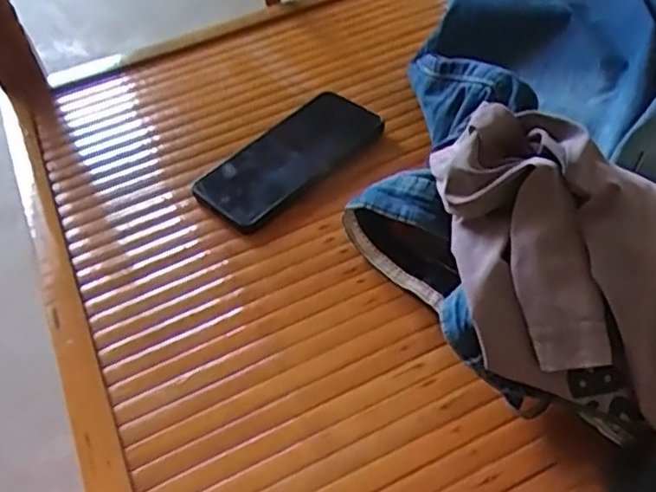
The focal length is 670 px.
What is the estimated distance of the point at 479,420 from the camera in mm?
405

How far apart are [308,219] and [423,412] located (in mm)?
187

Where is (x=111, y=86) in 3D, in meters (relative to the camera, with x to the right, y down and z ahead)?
(-0.217, -0.160, 0.667)

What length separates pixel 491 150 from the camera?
15.08 inches

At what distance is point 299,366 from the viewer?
0.442 meters

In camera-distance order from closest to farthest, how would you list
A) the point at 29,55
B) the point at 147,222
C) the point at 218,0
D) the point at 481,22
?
the point at 147,222 < the point at 481,22 < the point at 29,55 < the point at 218,0

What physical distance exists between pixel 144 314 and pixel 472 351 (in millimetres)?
241

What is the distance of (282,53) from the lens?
27.39 inches

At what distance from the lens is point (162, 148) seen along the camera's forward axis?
620mm

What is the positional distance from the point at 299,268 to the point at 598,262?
0.736ft

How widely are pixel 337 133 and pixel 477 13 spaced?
0.180m

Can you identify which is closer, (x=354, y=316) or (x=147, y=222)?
(x=354, y=316)

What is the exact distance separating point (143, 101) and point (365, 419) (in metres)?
0.408

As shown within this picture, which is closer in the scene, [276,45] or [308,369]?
[308,369]

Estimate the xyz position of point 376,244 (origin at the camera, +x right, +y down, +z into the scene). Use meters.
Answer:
(0.036, -0.001, 0.494)

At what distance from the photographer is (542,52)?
59.2 centimetres

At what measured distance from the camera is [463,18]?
0.616 m

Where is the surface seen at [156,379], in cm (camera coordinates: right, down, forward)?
(-11.7, 9.1, 45.3)

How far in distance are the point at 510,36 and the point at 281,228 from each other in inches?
11.17

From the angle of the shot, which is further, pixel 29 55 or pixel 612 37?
pixel 29 55

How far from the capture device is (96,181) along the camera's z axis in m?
0.599

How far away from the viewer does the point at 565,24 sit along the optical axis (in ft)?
1.969

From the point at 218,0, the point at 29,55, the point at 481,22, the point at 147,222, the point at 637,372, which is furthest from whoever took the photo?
the point at 218,0
